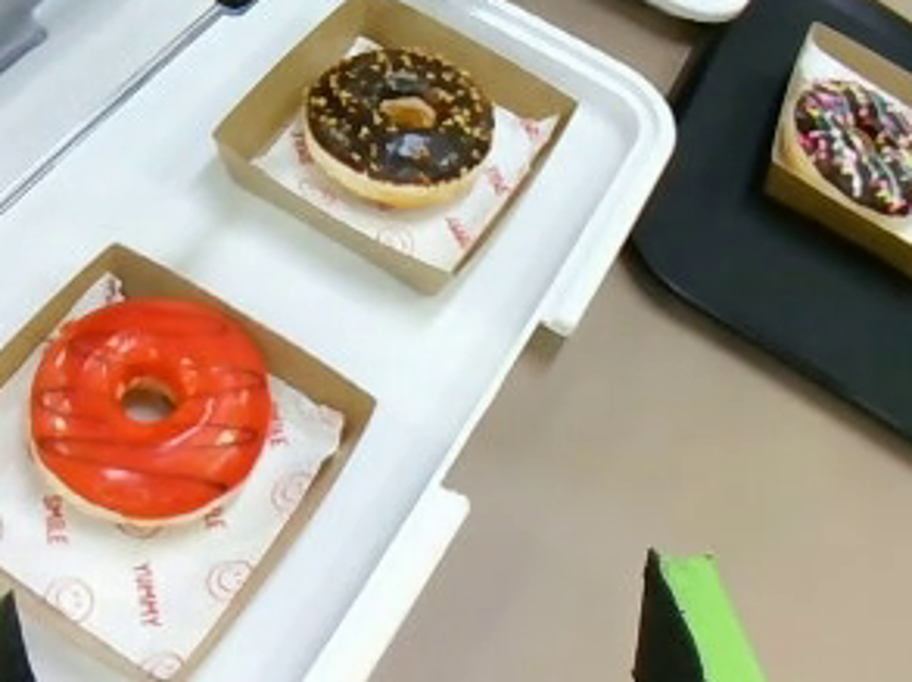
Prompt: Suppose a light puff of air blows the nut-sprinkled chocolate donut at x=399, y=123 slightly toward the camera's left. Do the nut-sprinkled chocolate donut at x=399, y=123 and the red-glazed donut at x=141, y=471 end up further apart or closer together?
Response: Closer together

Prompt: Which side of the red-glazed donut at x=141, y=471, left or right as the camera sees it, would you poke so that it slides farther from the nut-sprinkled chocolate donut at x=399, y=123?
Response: Right

